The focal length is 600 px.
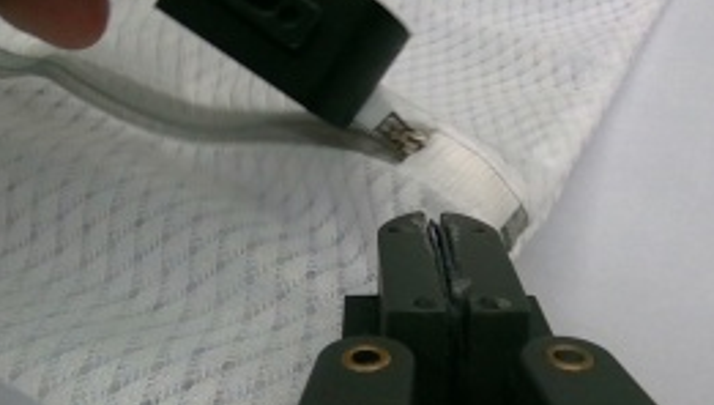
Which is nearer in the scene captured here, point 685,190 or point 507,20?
point 685,190

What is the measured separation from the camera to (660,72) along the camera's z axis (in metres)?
0.208

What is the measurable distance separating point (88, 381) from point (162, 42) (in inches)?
4.38

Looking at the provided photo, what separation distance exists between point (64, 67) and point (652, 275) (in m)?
0.174

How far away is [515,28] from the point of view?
0.726 feet

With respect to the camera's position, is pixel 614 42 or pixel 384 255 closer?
pixel 384 255

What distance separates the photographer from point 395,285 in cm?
8.2

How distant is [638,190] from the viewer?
16.9 cm

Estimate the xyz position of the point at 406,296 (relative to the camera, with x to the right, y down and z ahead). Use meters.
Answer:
(0.007, 0.013, 0.079)

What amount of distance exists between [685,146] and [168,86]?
0.157 metres

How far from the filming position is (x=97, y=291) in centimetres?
13.3

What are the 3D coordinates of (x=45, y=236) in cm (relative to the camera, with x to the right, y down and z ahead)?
(-7.1, 0.8, 14.1)

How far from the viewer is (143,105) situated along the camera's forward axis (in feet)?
0.561

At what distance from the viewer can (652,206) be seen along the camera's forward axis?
16.5 centimetres

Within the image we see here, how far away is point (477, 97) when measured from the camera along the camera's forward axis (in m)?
0.193

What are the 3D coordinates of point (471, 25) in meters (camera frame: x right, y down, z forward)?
(0.043, -0.065, 0.222)

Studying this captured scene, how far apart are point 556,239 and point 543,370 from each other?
0.319ft

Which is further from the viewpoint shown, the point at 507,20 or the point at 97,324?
the point at 507,20

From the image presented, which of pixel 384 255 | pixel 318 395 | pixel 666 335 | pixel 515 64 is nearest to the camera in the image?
pixel 318 395

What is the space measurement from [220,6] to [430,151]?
0.152 ft

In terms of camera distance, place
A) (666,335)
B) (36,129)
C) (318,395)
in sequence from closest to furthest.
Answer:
(318,395), (666,335), (36,129)

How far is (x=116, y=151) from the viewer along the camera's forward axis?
15.8 centimetres
